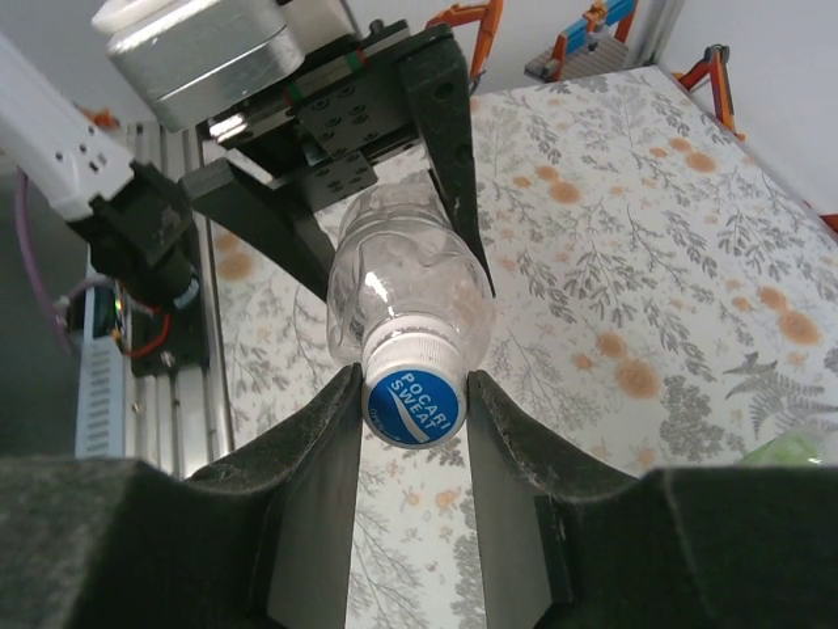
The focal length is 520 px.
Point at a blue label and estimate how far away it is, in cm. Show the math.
Position in the image: (414, 406)
Edges: (371, 393), (455, 421)
Size in the image = sqrt((455 - 371)**2 + (421 - 393)**2) = 89 px
Real size ~ 2.5 cm
Distance from the camera = focal length * real size / size in the image = 520 * 2.5 / 89 = 14.6 cm
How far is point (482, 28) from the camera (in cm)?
75.5
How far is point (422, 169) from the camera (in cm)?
66.4
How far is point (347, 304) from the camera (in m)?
0.18
